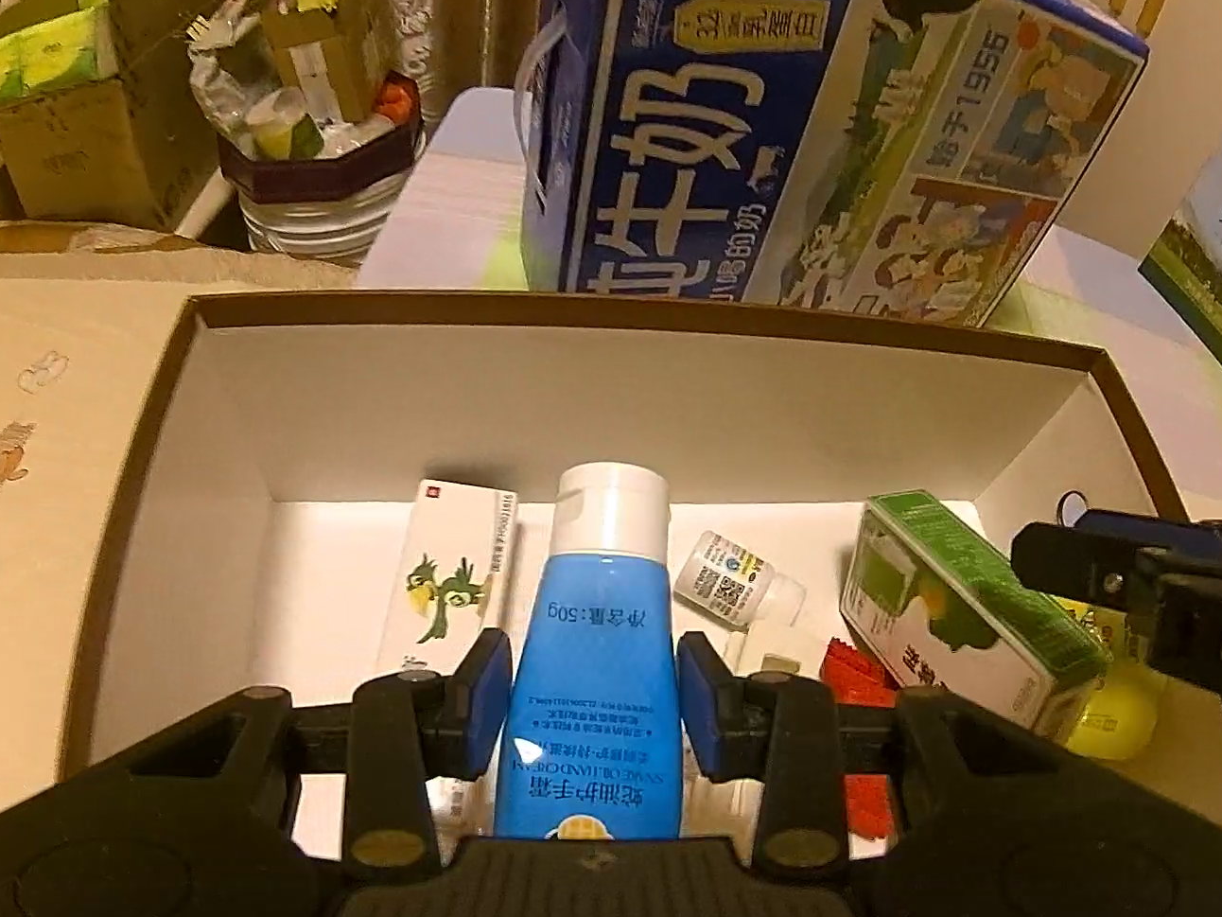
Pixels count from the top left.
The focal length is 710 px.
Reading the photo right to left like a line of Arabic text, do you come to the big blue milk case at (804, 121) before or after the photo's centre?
Before
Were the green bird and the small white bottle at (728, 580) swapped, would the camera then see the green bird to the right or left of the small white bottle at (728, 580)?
Right
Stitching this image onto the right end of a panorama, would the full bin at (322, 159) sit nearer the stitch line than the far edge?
Yes
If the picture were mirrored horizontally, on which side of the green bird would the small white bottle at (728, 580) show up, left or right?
Left
